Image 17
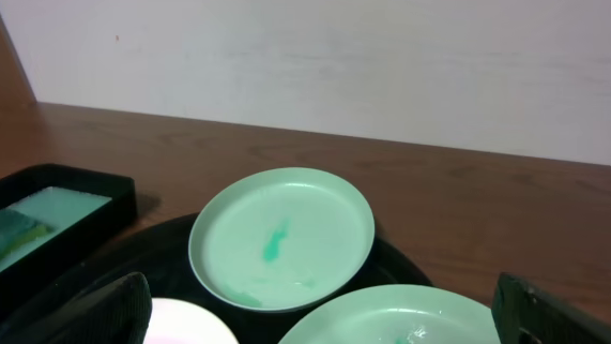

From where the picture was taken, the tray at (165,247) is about thirty-seven centimetres away.
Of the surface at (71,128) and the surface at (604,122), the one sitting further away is the surface at (71,128).
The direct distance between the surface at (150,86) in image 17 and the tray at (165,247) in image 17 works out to fifty-one centimetres.
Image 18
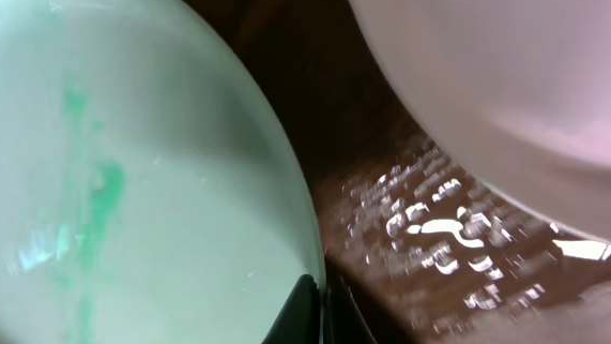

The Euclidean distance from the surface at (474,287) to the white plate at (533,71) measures eight centimetres.
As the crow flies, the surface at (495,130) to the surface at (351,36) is five centimetres.
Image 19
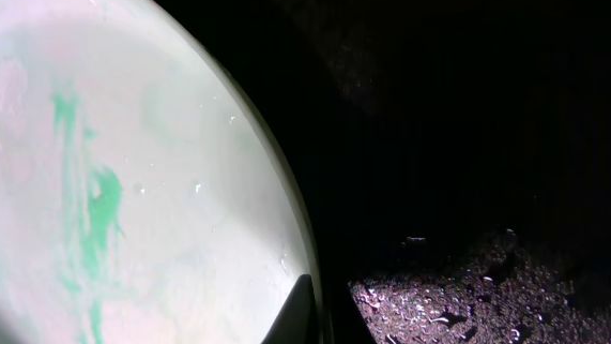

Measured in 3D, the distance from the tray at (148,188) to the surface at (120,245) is three centimetres.
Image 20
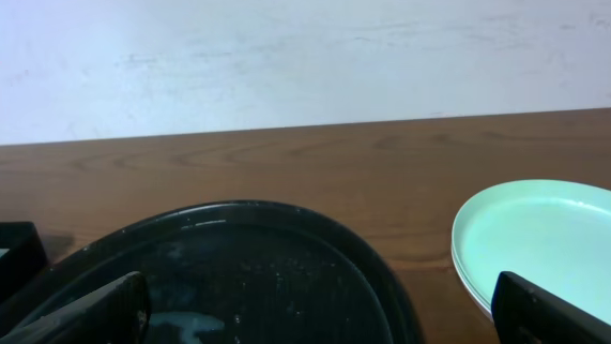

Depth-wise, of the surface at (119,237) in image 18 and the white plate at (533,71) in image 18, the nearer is the white plate at (533,71) in image 18.
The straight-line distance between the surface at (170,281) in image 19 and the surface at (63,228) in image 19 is five centimetres.
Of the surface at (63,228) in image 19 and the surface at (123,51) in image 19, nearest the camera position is the surface at (123,51) in image 19.
